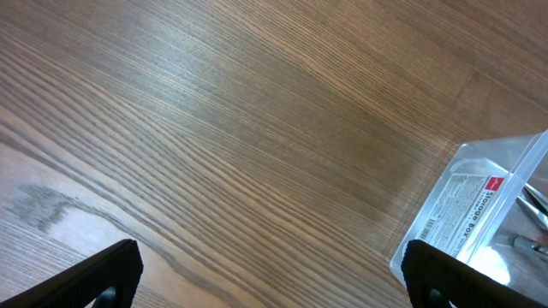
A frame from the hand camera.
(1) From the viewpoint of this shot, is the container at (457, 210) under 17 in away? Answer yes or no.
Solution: Yes.
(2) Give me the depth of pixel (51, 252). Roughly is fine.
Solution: Estimated at 0.27 m.
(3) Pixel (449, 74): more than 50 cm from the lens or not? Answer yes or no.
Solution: No.
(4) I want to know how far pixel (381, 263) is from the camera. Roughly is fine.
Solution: Estimated at 0.30 m.
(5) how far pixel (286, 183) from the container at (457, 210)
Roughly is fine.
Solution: I get 0.16 m.
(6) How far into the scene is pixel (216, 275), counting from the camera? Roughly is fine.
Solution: It's about 0.28 m away.
